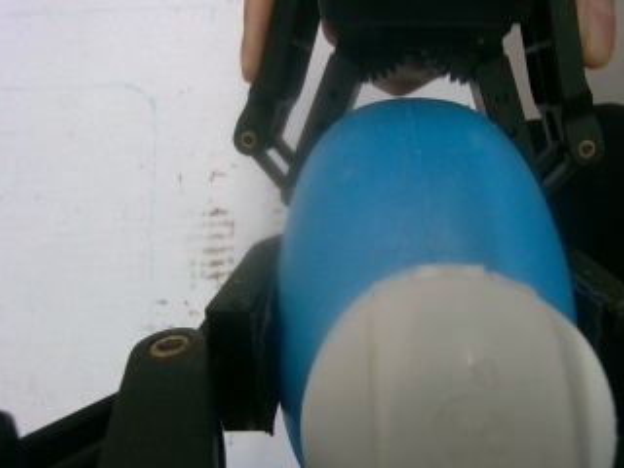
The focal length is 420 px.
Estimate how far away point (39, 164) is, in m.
0.391
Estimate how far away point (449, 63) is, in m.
0.134
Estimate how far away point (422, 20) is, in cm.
11.7
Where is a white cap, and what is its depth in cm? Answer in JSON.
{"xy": [457, 385], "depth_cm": 5.5}
